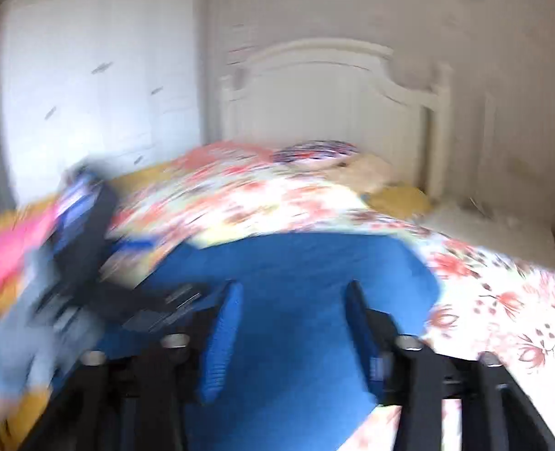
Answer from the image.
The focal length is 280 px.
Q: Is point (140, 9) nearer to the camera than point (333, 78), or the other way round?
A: point (333, 78)
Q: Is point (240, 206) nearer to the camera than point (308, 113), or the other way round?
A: point (240, 206)
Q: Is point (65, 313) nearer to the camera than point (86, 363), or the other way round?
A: point (86, 363)
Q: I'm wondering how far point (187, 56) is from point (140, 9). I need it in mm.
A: 580
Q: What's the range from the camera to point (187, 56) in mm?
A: 1854
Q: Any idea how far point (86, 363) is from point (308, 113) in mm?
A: 1456
